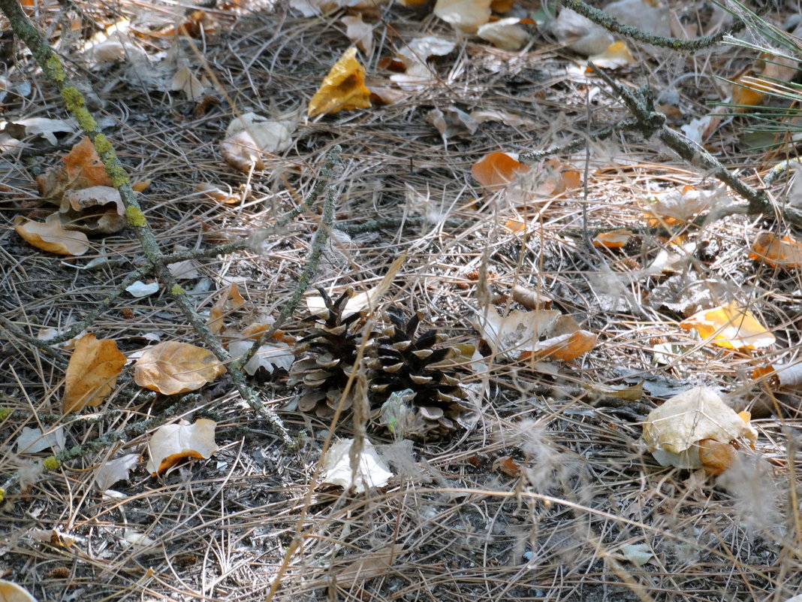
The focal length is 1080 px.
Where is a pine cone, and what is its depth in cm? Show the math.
Pixel: (417, 378)
Endpoints: (391, 310), (436, 437)
Apparent size = √((436 - 391)² + (437 - 310)²) = 135 px
Physical size ≈ 6.5 cm
Depth = focal length × physical size / apparent size = 1080 × 6.5 / 135 = 52.0 cm
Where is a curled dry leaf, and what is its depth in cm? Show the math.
Pixel: (695, 431)
Endpoints: (643, 434), (754, 428)
Apparent size = √((754 - 643)² + (434 - 428)²) = 111 px
Physical size ≈ 5.2 cm
Depth = focal length × physical size / apparent size = 1080 × 5.2 / 111 = 50.6 cm
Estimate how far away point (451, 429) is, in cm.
52.7
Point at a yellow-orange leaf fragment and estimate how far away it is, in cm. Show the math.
Pixel: (730, 328)
Endpoints: (681, 322), (774, 338)
Apparent size = √((774 - 681)² + (338 - 322)²) = 94 px
Physical size ≈ 5.1 cm
Depth = focal length × physical size / apparent size = 1080 × 5.1 / 94 = 58.6 cm
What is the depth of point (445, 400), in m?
0.526
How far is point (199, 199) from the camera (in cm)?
66.1
